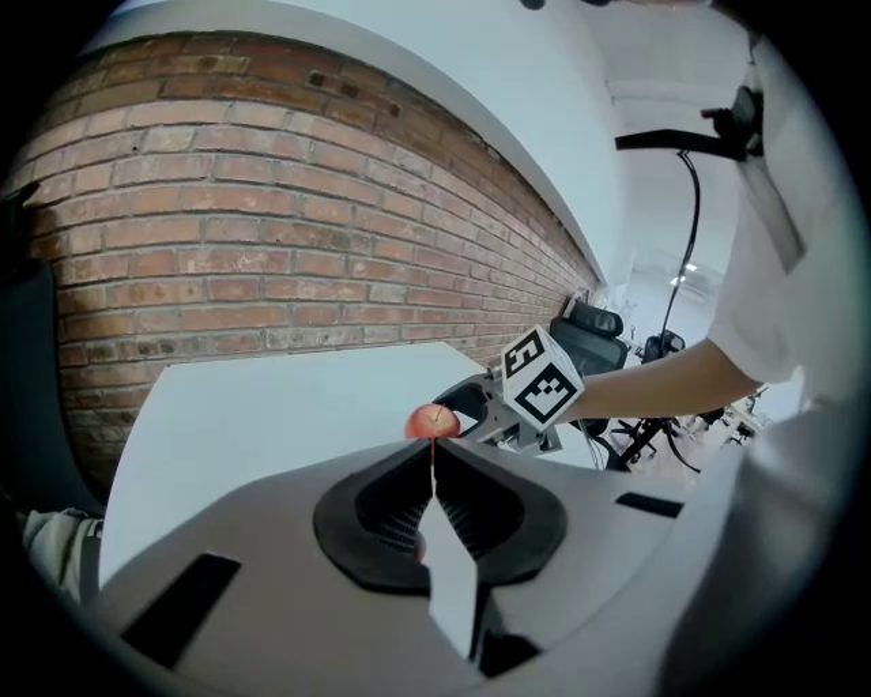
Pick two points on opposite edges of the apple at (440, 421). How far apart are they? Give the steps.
True size ≈ 6.9 cm
Edges: (407, 421), (459, 421)
Size in the image = 459 - 407 = 52 px
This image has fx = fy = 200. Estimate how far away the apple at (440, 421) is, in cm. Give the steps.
Depth = focal length × true size / size in the image = 200 × 6.9 / 52 = 26.5 cm
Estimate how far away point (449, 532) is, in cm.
19.7
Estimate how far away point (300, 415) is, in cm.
30.0
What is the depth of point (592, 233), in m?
1.069
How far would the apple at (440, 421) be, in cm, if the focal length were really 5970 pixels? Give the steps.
Depth = focal length × true size / size in the image = 5970 × 6.9 / 52 = 792.2 cm
